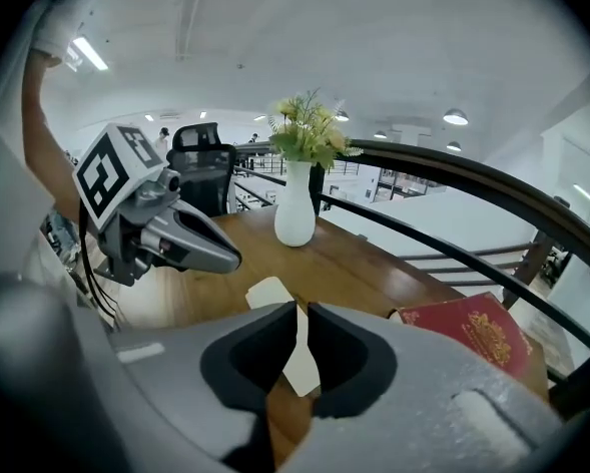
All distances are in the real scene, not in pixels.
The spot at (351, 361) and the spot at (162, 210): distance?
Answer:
I get 19.8 centimeters.
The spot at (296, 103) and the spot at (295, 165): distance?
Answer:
I get 12.1 centimeters.
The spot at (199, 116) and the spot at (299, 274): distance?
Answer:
I get 564.3 centimeters.
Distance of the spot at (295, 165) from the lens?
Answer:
Looks like 28.9 centimeters.
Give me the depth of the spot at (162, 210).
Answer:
That's 12.7 centimeters.
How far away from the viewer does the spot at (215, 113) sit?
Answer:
It's 350.9 centimeters away.
